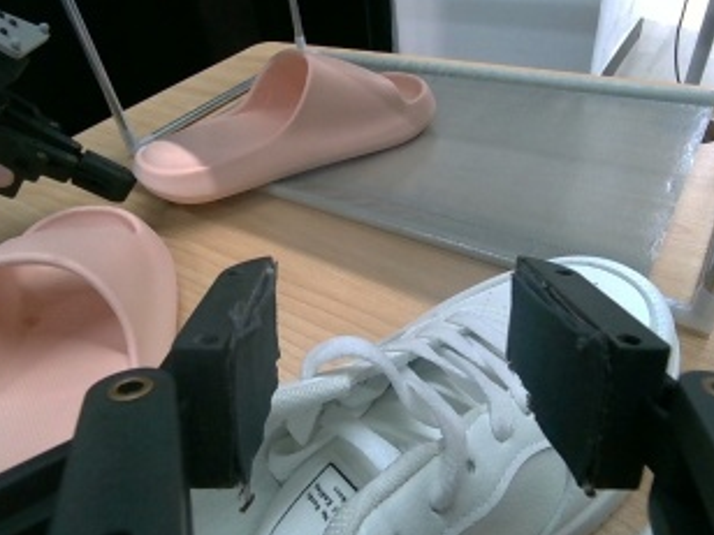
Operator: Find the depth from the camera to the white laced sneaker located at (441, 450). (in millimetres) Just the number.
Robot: 122
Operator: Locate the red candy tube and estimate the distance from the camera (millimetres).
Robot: red candy tube not visible
